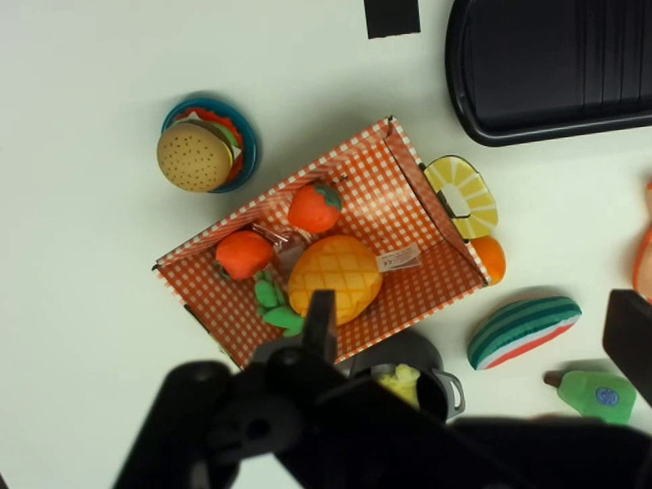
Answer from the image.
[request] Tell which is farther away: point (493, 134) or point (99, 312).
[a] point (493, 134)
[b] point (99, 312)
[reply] [b] point (99, 312)
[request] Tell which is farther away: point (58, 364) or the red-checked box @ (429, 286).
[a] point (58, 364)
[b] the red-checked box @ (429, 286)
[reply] [a] point (58, 364)
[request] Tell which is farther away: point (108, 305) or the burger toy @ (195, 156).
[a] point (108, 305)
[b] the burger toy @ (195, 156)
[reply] [a] point (108, 305)
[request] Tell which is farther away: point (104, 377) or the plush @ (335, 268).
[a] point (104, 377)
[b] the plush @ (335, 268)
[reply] [a] point (104, 377)
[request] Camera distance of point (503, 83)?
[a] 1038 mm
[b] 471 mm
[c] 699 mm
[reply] [b] 471 mm
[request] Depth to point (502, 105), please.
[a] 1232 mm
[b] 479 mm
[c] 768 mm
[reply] [b] 479 mm
